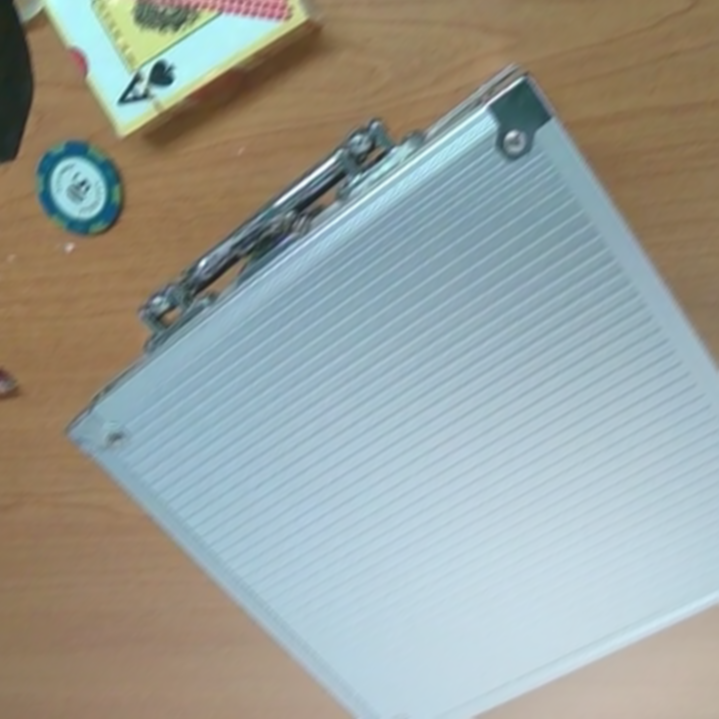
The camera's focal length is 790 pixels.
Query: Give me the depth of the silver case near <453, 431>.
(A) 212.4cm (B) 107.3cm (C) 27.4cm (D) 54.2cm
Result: C
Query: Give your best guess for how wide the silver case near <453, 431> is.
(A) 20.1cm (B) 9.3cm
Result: A
